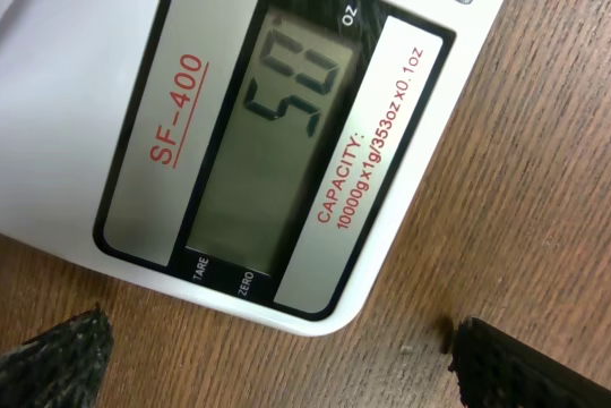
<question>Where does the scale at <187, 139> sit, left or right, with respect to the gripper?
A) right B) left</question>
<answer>B)</answer>
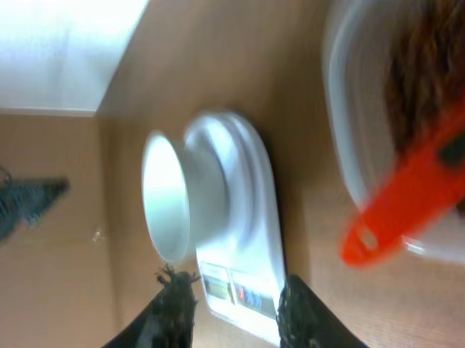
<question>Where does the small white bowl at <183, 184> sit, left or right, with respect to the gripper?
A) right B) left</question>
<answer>B)</answer>
